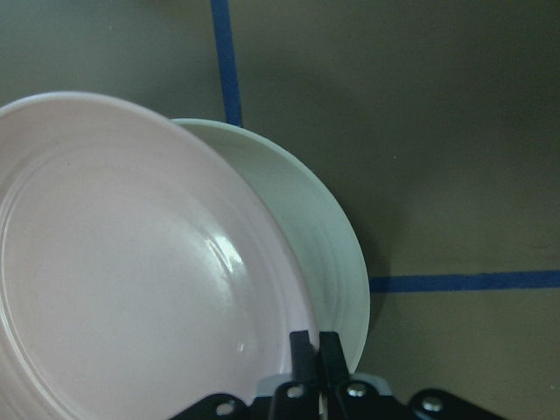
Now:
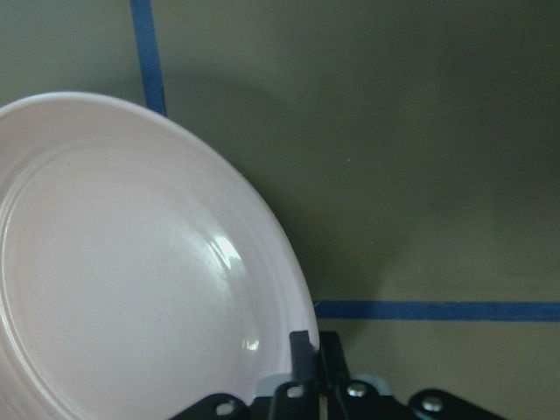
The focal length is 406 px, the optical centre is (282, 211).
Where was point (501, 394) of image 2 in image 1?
[530, 353]
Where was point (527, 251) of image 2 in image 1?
[547, 226]
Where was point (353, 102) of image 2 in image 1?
[399, 106]
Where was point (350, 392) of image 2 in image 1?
on the gripper
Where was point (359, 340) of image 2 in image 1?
[404, 309]
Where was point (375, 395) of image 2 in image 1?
on the gripper
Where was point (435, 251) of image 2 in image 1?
[470, 228]
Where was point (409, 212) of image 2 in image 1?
[447, 195]
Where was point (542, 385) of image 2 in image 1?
out of view
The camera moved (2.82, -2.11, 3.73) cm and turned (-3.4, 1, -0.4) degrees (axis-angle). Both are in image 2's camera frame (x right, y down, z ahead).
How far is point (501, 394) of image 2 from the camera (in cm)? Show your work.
Same point in image 1: (530, 353)
Lens distortion: small
Corrected for the turn = (530, 353) rotated by (3.4, -1, 0.4) degrees = (515, 327)
Disparity in y = 327 − 394 = -67 px
Pixels from centre = 327 − 211 = 116 px
Depth = (focal length × move down − pixels from centre × move ahead) / disparity = (406 × (-2.11) − 116 × 3.73) / (-67) = (-856.66 − 432.68) / (-67) = -1289.34 / (-67) = 19.2 cm
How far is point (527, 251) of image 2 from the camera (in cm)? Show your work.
Same point in image 1: (547, 226)
Lens distortion: small
Corrected for the turn = (547, 226) rotated by (3.4, -1, 0.4) degrees = (537, 204)
Disparity in y = 204 − 251 = -47 px
Pixels from centre = 204 − 211 = -7 px
Depth = (focal length × move down − pixels from centre × move ahead) / disparity = (406 × (-2.11) − (-7) × 3.73) / (-47) = (-856.66 − (-26.11)) / (-47) = -830.55 / (-47) = 17.7 cm
